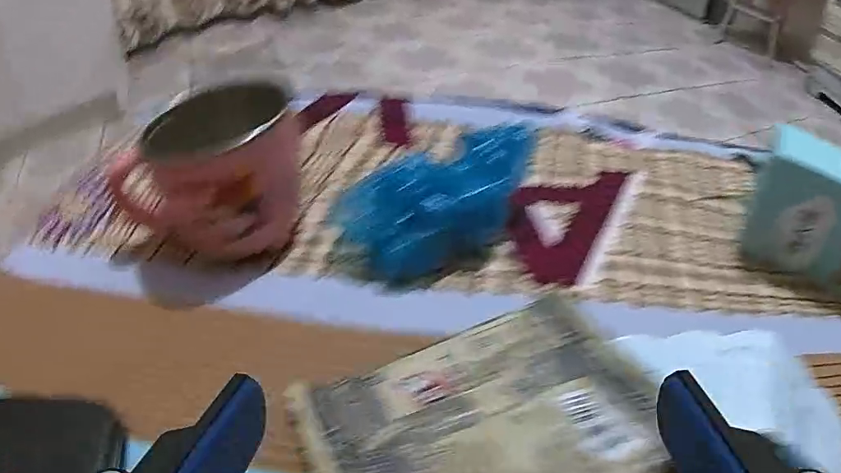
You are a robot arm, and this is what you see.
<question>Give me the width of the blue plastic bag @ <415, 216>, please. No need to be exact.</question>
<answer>5 centimetres.</answer>
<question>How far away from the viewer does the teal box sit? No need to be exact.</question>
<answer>22 centimetres.</answer>
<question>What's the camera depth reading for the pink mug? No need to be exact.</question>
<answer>19 centimetres.</answer>
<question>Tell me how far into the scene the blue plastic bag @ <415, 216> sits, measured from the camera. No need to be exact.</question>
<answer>23 centimetres.</answer>
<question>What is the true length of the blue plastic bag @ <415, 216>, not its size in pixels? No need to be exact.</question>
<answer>9 centimetres.</answer>
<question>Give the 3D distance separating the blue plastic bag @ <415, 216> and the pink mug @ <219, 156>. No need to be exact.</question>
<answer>9 centimetres.</answer>
